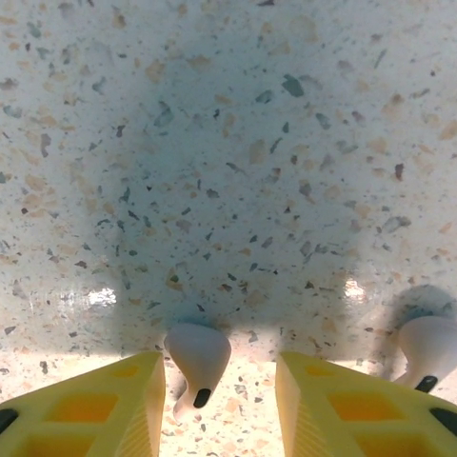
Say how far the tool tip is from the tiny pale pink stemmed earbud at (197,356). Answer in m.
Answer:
0.007 m
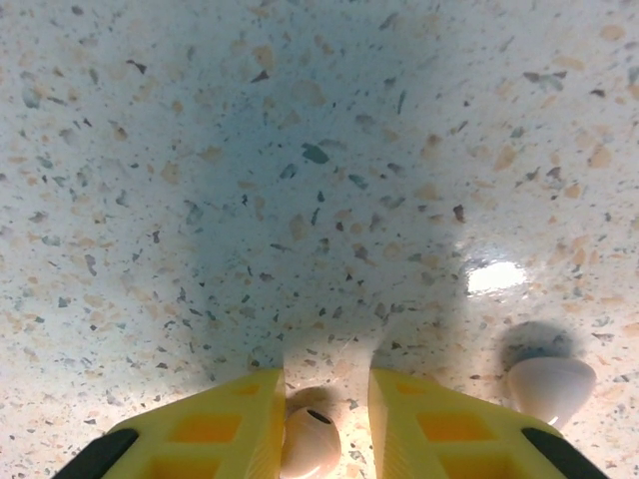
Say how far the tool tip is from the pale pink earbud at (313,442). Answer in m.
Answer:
0.012 m
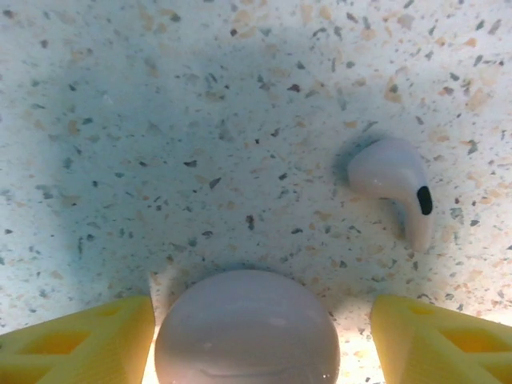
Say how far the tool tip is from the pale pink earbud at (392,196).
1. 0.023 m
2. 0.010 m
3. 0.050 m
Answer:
3
